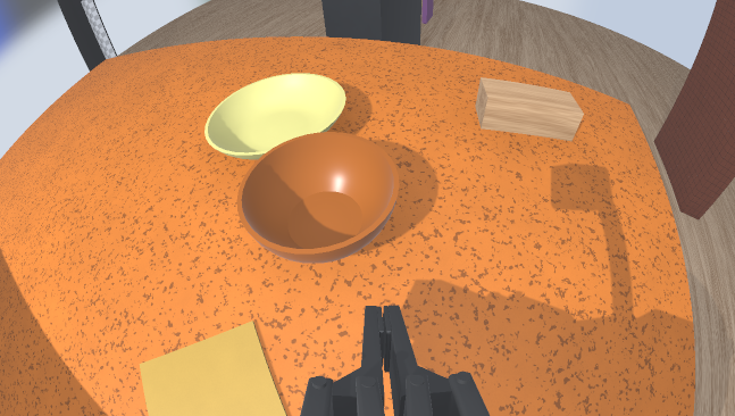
camera proximity the block at (527, 109) vs the tile at (216, 413): The tile.
z offset the point at (690, 188) from the point at (252, 286): 78 cm.
closest to lens, the point at (57, 235) or the point at (514, 48): The point at (57, 235).
closer one (the point at (132, 109), the bowl at (318, 197)): The bowl at (318, 197).
the point at (97, 265) distance from viewpoint: 20 cm.
real distance the tile at (216, 413) to the block at (527, 109): 32 cm.
